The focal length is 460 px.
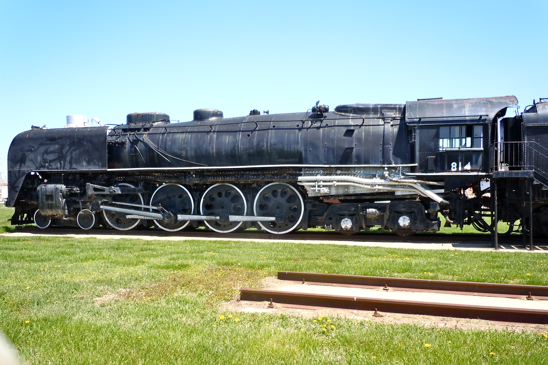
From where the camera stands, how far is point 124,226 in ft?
54.2

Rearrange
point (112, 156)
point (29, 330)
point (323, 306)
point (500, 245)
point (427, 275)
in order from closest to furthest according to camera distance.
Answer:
1. point (29, 330)
2. point (323, 306)
3. point (427, 275)
4. point (500, 245)
5. point (112, 156)

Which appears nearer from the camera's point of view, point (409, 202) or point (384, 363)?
point (384, 363)

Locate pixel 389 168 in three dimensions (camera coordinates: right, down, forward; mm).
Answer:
(3401, -408, 13508)

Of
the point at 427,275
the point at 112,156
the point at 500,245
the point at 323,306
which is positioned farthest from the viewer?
the point at 112,156

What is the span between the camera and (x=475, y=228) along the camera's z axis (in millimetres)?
13484

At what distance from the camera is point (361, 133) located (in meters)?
14.0

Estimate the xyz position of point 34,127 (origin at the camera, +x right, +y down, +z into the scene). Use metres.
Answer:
(-9.34, -2.13, 17.81)

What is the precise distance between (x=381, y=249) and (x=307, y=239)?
127 inches

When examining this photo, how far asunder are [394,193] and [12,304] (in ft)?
34.0

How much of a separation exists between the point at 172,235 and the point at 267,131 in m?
4.73

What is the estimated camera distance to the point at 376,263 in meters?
9.34

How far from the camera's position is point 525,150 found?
12.4 m

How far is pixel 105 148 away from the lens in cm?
1631

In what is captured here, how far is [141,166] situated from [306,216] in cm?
633

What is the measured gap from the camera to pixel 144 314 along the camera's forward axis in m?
5.92

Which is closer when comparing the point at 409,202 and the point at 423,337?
the point at 423,337

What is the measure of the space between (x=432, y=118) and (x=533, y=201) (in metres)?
3.52

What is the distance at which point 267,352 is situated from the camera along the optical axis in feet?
15.0

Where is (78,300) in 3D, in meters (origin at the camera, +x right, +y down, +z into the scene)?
(-2.82, 1.71, 6.61)

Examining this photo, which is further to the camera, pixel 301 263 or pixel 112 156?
pixel 112 156

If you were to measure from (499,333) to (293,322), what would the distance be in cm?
229

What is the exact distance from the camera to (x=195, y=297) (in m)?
6.84
